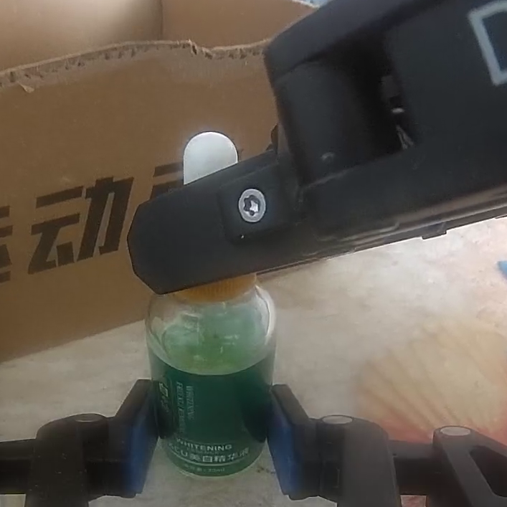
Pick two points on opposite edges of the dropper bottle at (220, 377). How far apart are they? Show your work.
Actual span ≈ 2.6 cm
Opposite edges: (155, 385), (271, 371)
Span in pixels = √((271 - 155)² + (385 - 371)²) = 117 px
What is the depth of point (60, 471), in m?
0.080
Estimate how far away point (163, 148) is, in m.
0.158
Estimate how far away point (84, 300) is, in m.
0.181
